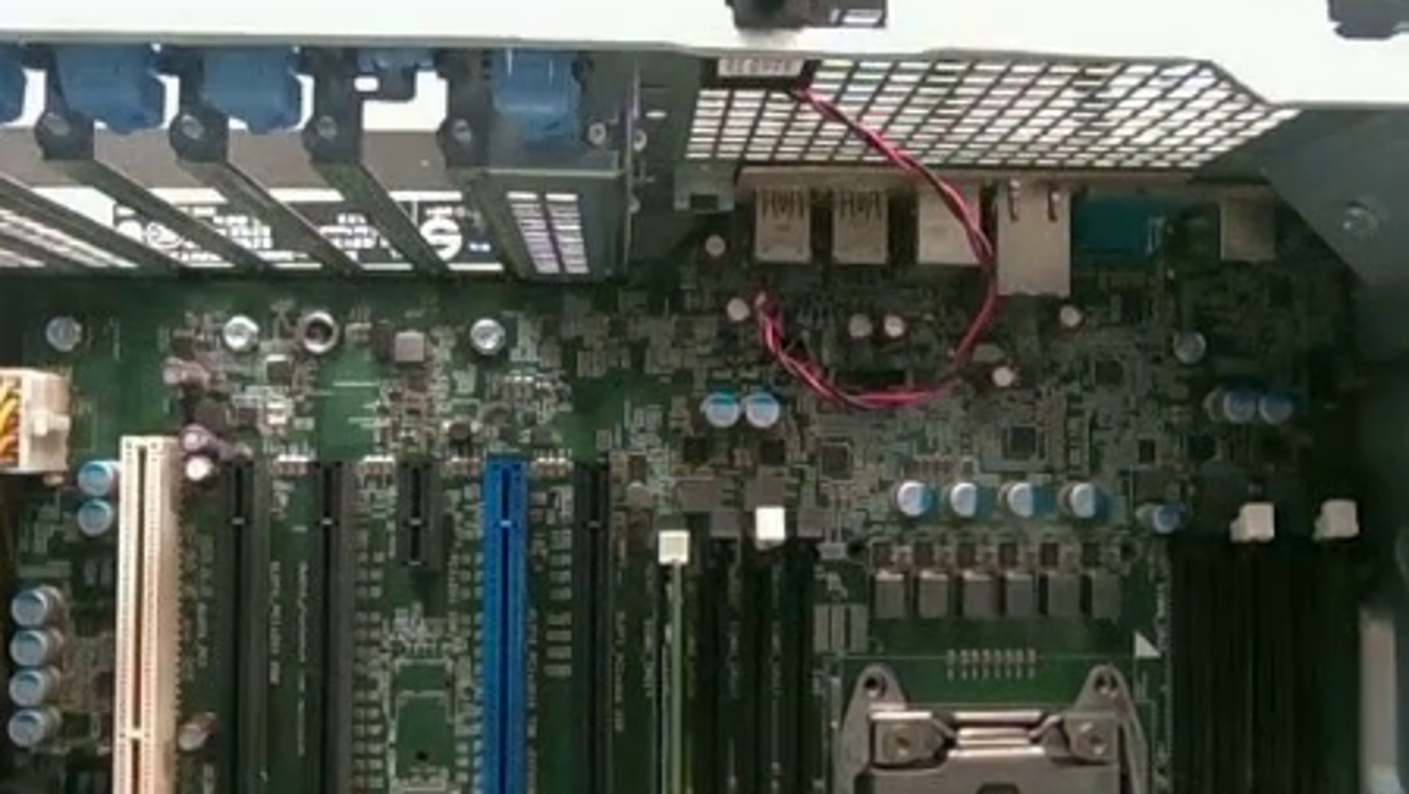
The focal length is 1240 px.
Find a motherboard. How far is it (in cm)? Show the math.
Location: (487, 632)
Edges: (18, 704), (1168, 597)
Size in pixels = sqrt((1168 - 18)^2 + (704 - 597)^2) = 1155 px
True size: about 27.4 cm
Depth = focal length * true size / size in pixels = 1240 * 27.4 / 1155 = 29.4 cm
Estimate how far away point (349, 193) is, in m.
0.208
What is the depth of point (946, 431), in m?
0.302
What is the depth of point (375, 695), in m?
0.294
